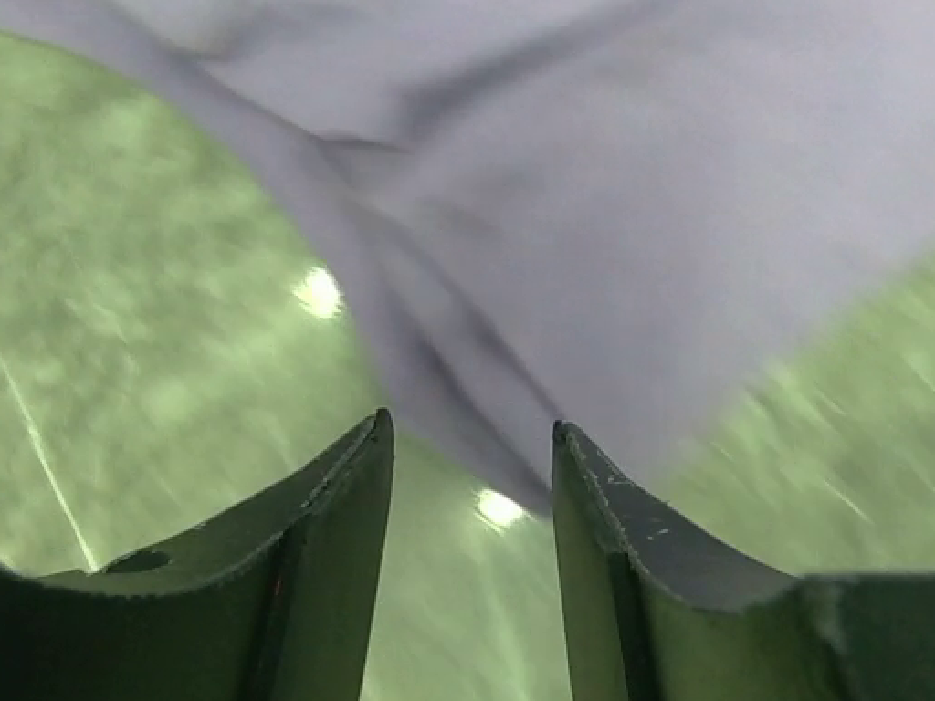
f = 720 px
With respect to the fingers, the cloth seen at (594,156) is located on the right.
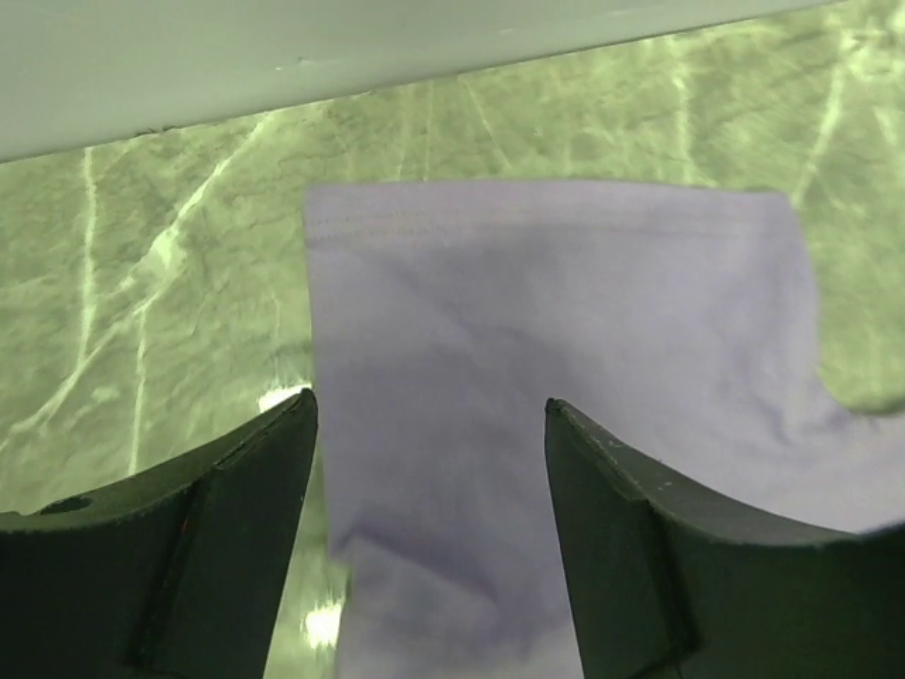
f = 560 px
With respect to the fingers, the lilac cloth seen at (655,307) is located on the right.
